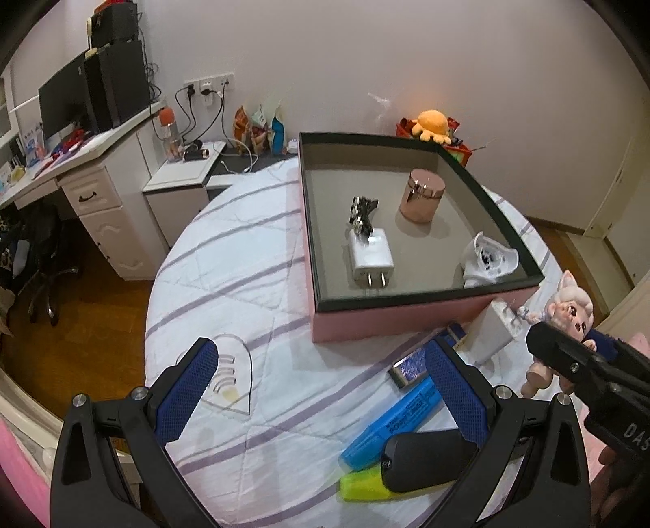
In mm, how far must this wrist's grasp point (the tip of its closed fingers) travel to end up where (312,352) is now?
69

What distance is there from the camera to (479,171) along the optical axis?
1225 mm

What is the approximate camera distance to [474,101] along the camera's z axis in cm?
89.1

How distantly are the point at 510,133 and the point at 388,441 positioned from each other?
5.440 ft

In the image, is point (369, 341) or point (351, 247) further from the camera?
point (351, 247)

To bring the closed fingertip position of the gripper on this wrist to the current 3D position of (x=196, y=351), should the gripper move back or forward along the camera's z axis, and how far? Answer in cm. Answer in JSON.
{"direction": "back", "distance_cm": 4.0}

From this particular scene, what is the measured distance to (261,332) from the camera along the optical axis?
19.8 centimetres

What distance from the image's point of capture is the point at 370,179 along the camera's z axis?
0.351 meters

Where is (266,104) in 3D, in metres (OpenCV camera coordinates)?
(-0.243, -0.745, 0.956)

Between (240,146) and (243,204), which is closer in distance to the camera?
(243,204)

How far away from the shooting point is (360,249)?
0.232m

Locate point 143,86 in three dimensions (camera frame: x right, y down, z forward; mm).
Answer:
(-780, -802, 675)

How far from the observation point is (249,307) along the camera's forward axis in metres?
0.213

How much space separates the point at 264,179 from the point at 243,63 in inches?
36.14

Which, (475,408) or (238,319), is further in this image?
(238,319)

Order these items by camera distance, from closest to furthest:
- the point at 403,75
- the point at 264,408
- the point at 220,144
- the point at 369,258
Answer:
the point at 264,408
the point at 369,258
the point at 403,75
the point at 220,144

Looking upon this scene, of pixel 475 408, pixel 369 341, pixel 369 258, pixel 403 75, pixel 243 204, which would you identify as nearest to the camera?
pixel 475 408

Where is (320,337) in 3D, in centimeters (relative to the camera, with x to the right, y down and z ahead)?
(0.1, 5.5, 19.0)

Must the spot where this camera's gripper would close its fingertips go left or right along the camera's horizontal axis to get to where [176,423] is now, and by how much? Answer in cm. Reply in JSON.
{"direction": "left", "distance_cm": 4.9}

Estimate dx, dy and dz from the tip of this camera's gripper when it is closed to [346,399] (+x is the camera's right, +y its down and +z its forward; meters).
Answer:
(0.021, 0.064, 0.037)

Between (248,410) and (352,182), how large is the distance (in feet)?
1.014

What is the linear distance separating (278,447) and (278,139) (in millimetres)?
1085

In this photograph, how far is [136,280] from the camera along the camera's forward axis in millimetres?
1063

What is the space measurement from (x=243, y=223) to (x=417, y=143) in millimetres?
298

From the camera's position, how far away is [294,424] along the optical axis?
6.03 inches

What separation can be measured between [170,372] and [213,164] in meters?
1.109

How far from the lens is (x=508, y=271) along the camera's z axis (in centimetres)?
19.5
